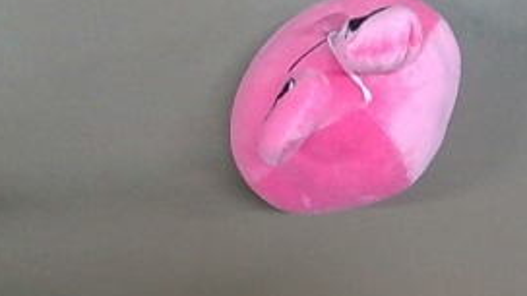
The ear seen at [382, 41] lands on which side, left or right, if the image is flipped side-to-side?
[a] right
[b] left
Answer: b
If this image were a map with north pointing down, which of the pink toy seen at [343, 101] or the ear would lie further north?
[a] the ear
[b] the pink toy
Answer: b
Between the pink toy and the image centre, which has the larger pixel x-coordinate, the centre or the object?
[a] the object
[b] the centre
Answer: a
Laying a cloth over one half of the frame, right or left, which half leaves the ear uncovered?
[a] right
[b] left
Answer: b
